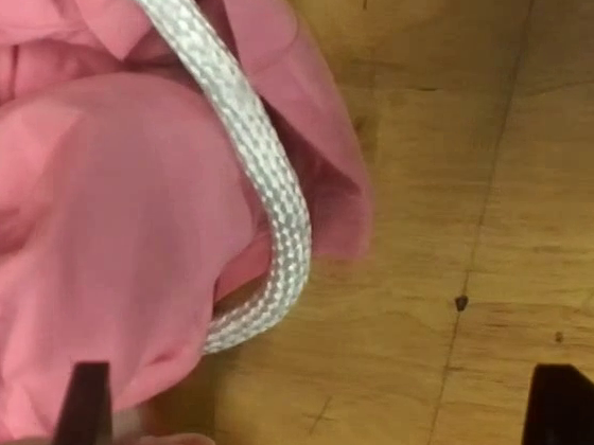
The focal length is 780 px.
- Is point column 12, row 370 set back farther from the camera than point column 285, row 344? Format: JSON
- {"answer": false}
- distance point column 574, row 200 and point column 339, row 429
(Unit: m) A rough figure will do. Format: JSON
- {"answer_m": 0.12}
- How far away does point column 339, row 429 sit from the point where this was shot, in m? A rough figure will do. Format: JSON
- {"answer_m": 0.32}
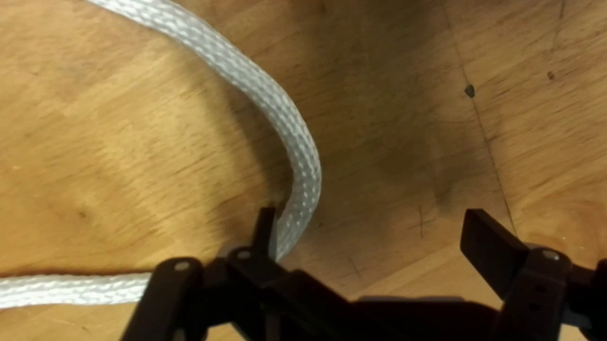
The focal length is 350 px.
- distance point column 96, row 257 and point column 333, row 201
(Unit: m) A rough figure will do. Format: JSON
- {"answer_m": 0.12}
- How far away does point column 333, row 201 sit from the point where this was shot, in m? A rough figure will do. Format: JSON
- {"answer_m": 0.17}
